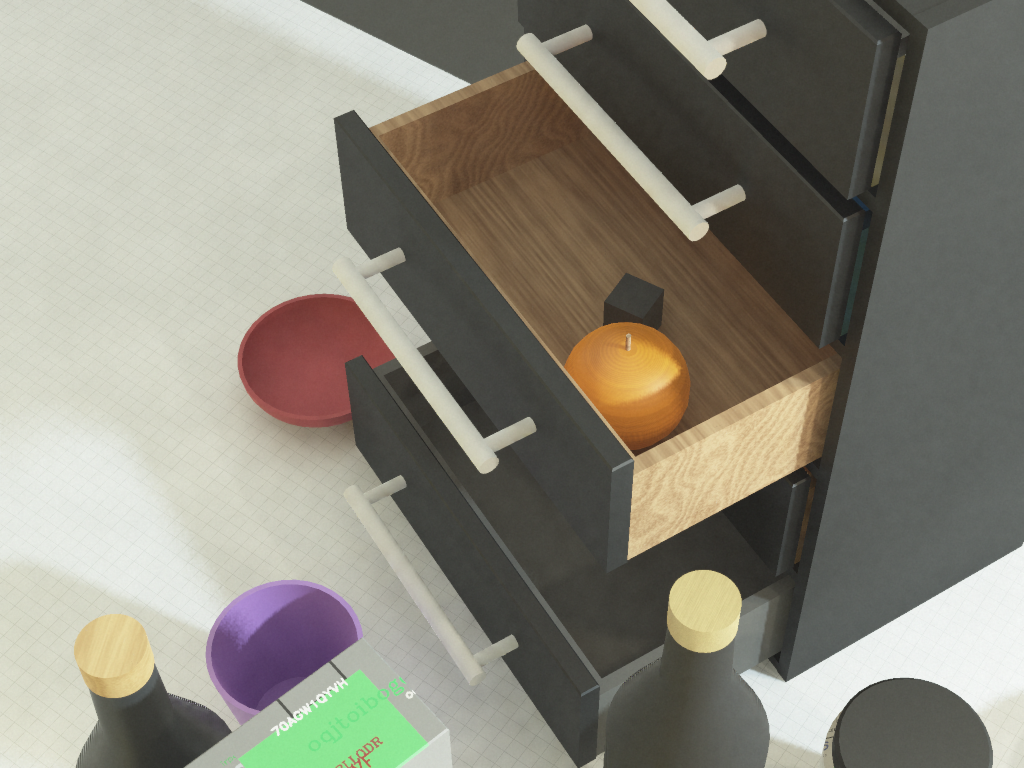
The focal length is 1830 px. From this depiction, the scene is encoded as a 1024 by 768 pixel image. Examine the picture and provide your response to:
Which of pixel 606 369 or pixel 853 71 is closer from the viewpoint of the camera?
pixel 853 71

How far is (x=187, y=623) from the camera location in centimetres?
110.3

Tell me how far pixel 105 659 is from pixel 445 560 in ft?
1.21

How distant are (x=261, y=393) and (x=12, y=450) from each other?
0.538ft

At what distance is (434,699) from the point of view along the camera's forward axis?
107.0 centimetres

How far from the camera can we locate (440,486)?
1.05m

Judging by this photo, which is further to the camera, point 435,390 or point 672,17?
point 435,390

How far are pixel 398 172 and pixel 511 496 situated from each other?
0.937 feet

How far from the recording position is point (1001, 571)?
111.9cm

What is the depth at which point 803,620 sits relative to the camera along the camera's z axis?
102.1cm

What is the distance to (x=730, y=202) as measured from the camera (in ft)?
2.73

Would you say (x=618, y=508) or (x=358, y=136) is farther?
(x=358, y=136)

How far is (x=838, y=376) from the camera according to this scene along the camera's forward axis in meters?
0.86

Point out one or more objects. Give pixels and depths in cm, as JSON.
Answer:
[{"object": "block", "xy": [634, 303], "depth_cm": 94.4}]

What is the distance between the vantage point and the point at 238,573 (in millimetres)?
1125

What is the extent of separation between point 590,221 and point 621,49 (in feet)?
0.50

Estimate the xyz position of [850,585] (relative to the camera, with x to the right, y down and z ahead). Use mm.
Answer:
(189, 112, 1022)

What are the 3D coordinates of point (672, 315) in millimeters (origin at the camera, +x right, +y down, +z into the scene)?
(85, -36, 976)
